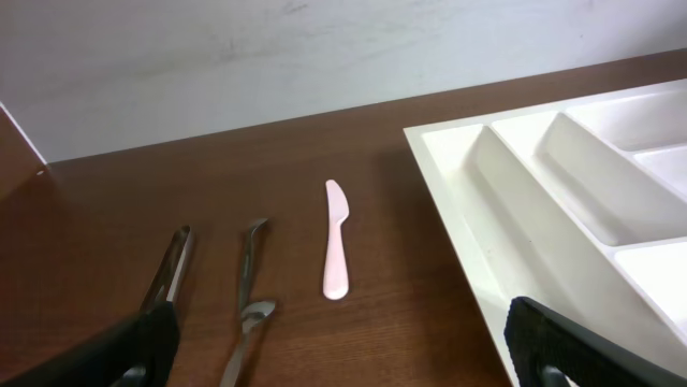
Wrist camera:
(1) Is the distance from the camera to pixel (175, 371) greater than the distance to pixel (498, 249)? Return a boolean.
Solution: false
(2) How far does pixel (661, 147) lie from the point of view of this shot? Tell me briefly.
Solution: Estimated at 351 mm.
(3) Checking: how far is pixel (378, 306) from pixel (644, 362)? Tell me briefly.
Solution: Roughly 229 mm.
